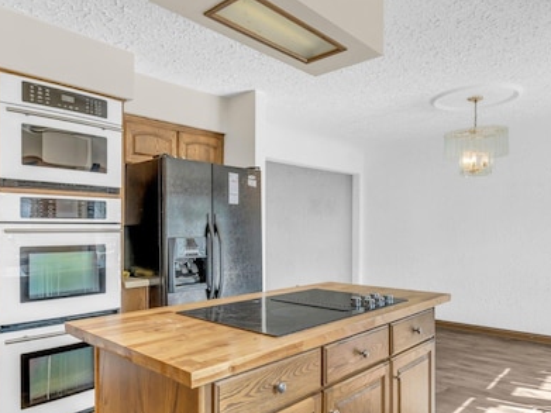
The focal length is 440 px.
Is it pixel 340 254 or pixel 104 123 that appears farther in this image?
pixel 340 254

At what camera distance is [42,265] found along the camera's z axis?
2.61 meters

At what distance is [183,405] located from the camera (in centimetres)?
118

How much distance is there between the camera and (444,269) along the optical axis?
5528 mm

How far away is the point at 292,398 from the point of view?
4.56 ft

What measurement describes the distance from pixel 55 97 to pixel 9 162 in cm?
47

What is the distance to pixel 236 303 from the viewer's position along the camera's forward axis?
2.06 m

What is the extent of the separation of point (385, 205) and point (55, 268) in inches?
177

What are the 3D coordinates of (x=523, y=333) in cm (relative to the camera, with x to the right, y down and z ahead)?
(277, 142, 480)

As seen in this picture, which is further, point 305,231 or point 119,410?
point 305,231

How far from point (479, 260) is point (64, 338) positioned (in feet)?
14.9

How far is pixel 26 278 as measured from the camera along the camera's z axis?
253 cm

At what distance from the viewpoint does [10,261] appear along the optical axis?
2.47m

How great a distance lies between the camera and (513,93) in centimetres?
382

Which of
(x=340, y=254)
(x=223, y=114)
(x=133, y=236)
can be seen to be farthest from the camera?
(x=340, y=254)

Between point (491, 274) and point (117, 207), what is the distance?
4.27 metres

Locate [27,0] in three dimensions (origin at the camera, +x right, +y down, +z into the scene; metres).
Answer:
(-1.31, -1.08, 2.41)

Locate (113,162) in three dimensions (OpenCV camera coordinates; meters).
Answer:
(-1.06, -0.28, 2.94)

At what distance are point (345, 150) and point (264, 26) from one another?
4.23m

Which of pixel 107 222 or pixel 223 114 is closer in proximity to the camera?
pixel 107 222

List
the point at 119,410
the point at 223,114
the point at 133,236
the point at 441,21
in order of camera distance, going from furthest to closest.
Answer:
the point at 223,114, the point at 133,236, the point at 441,21, the point at 119,410

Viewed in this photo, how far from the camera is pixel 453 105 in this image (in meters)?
4.18

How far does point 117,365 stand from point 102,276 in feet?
5.04
